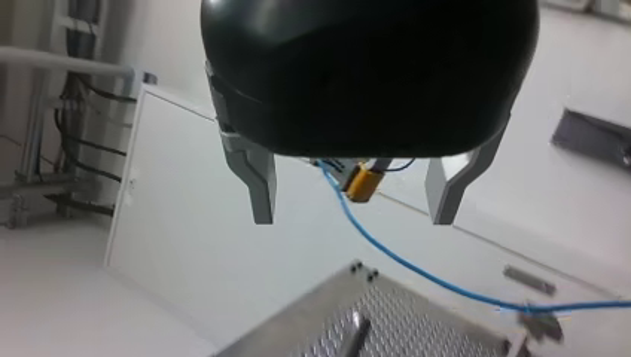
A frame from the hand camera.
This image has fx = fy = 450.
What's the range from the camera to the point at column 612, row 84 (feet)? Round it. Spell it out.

Four feet

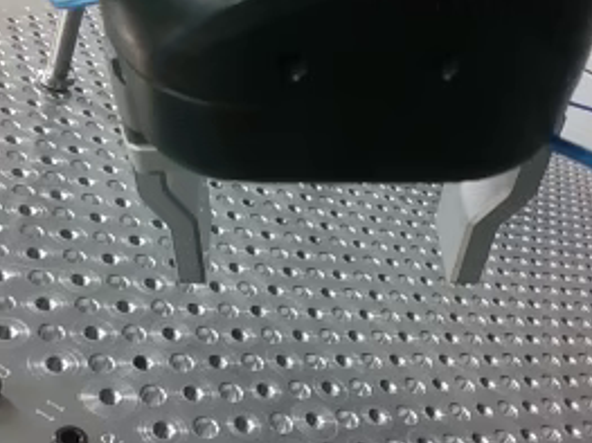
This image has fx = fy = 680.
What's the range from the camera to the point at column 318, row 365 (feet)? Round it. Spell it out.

One foot

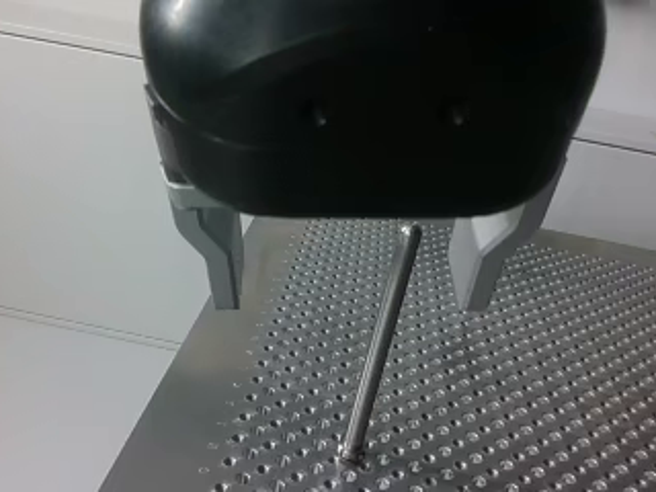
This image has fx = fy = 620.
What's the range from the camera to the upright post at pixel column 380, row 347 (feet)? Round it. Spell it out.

One foot

